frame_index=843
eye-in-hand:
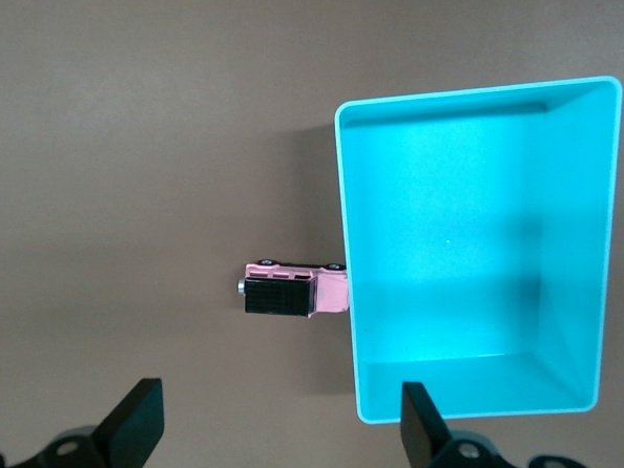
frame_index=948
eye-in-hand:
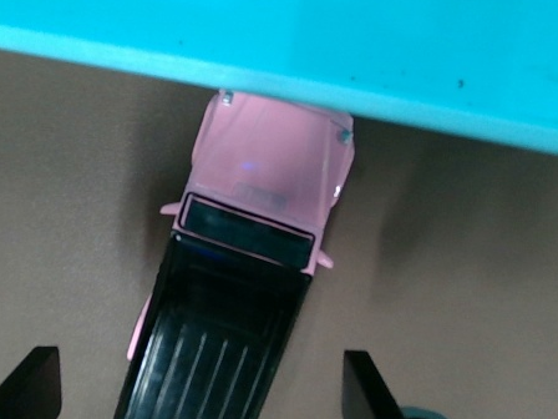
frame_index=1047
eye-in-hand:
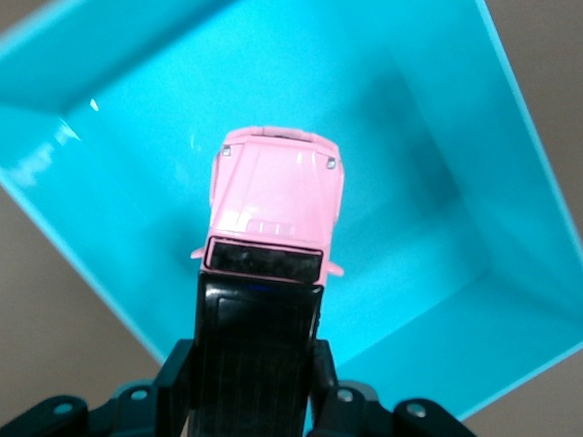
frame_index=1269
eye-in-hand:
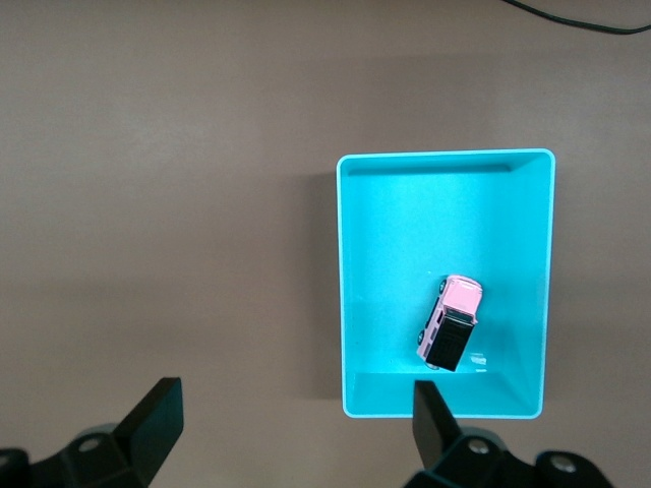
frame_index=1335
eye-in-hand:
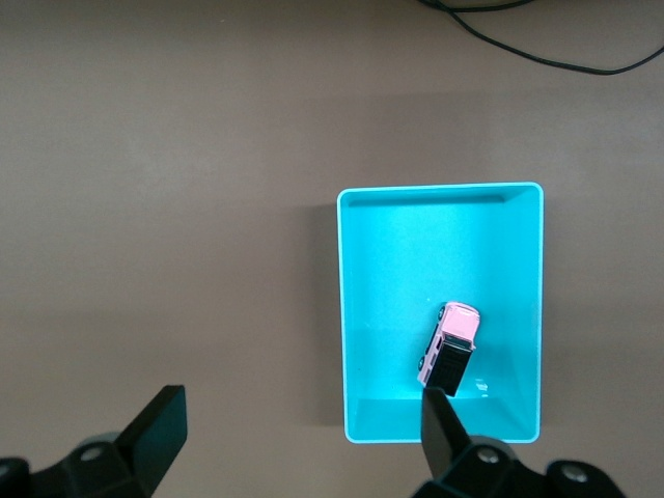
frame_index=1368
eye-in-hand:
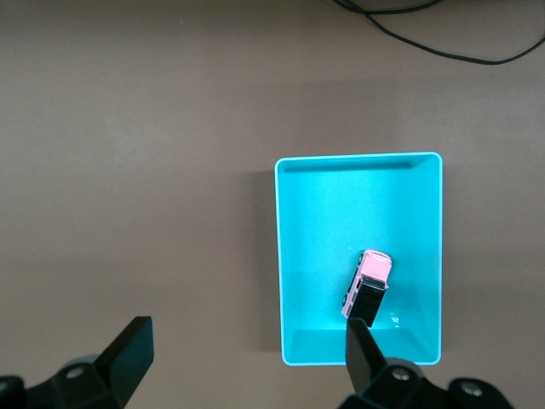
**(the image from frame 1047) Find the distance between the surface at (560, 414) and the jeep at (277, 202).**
36.3 centimetres

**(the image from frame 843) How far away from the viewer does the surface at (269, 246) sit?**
43.0 centimetres

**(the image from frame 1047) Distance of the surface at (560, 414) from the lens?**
35.2 centimetres

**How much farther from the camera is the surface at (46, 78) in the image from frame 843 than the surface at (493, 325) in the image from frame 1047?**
13.4 centimetres

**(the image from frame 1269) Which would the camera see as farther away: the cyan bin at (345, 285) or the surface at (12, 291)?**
The surface at (12, 291)

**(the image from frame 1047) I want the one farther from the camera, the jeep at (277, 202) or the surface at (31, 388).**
The surface at (31, 388)

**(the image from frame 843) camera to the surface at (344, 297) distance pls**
42.9 centimetres

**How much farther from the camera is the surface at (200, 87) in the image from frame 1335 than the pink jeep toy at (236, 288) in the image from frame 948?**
38.7 centimetres

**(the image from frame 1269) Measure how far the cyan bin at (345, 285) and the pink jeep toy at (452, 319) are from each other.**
14.3 centimetres

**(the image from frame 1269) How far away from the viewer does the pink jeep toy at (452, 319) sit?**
48.3 centimetres

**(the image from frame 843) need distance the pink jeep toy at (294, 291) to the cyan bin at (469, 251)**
19.0 centimetres

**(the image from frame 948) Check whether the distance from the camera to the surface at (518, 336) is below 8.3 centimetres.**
No

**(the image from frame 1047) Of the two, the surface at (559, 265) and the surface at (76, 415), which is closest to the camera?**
The surface at (76, 415)

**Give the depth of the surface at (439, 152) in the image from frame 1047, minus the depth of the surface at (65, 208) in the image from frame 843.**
-15.3 centimetres

